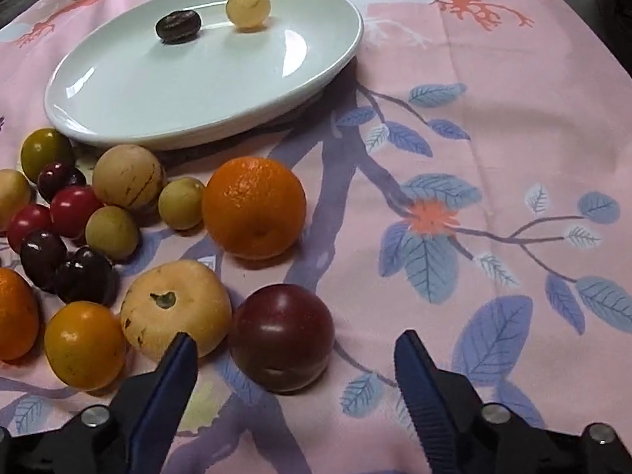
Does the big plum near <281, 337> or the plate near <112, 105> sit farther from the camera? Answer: The plate.
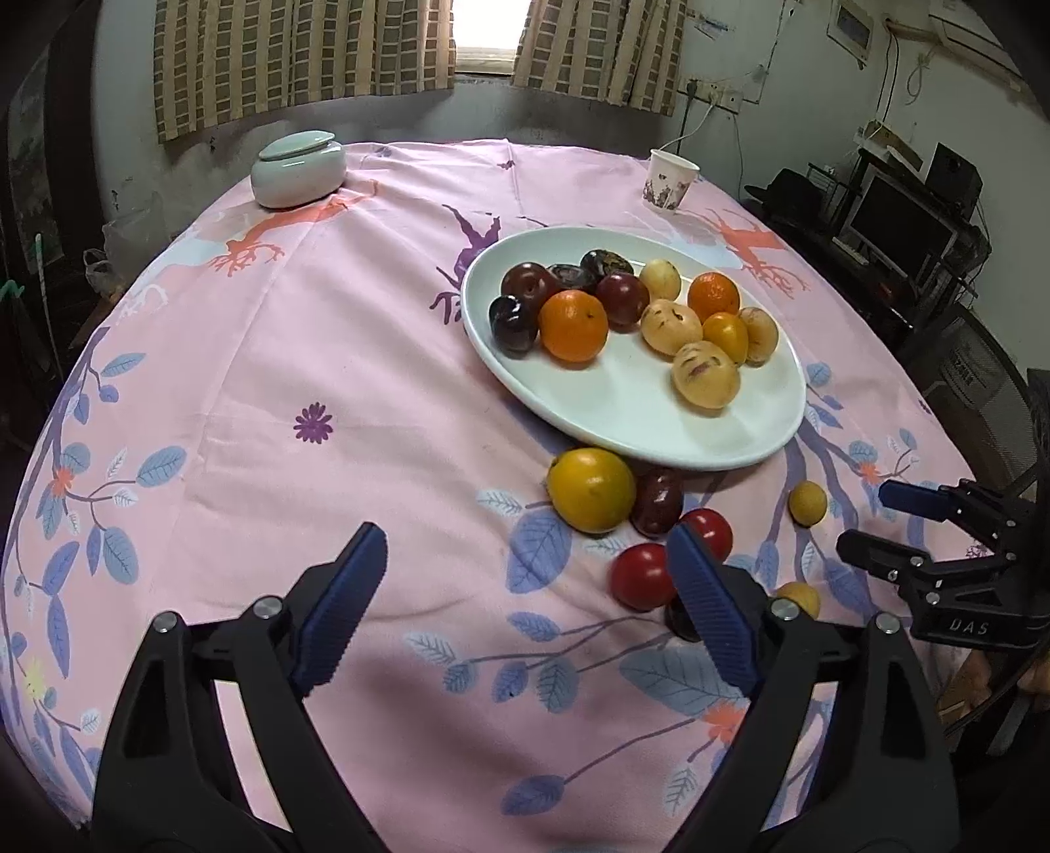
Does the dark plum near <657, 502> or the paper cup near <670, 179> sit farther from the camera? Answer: The paper cup.
